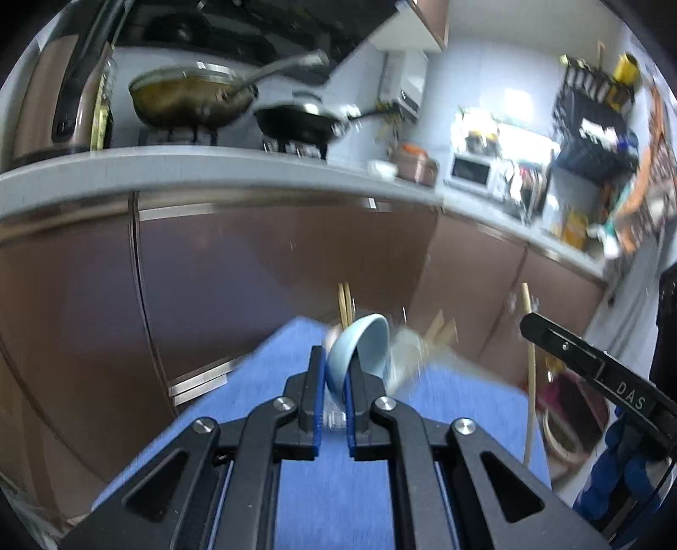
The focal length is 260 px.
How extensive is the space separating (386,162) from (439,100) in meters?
0.64

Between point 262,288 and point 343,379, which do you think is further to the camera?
point 262,288

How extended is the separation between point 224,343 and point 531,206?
1615 mm

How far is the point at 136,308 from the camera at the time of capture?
282 millimetres

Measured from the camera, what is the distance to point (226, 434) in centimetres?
6.7

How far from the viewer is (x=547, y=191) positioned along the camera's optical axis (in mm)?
1109

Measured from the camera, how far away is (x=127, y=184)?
211mm

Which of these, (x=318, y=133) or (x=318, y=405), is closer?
(x=318, y=405)

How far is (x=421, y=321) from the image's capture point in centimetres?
129.9

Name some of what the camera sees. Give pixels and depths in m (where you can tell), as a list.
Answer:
- wok (191, 99): 0.360 m
- microwave (470, 169): 1.387 m
- light blue ceramic spoon (364, 347)
- black pan (298, 122): 0.645 m
- blue cloth (271, 381): 0.405 m

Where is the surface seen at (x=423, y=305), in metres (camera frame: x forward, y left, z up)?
(1.271, -0.453, -0.107)

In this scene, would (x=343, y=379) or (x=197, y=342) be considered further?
(x=197, y=342)

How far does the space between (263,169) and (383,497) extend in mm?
489

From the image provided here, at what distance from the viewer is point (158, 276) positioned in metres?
0.29

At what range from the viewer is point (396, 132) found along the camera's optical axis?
1.55 m

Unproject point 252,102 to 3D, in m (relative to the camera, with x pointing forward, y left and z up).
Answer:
(0.495, 0.200, 0.444)

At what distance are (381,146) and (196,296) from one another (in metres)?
1.56

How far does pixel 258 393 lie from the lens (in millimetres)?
373
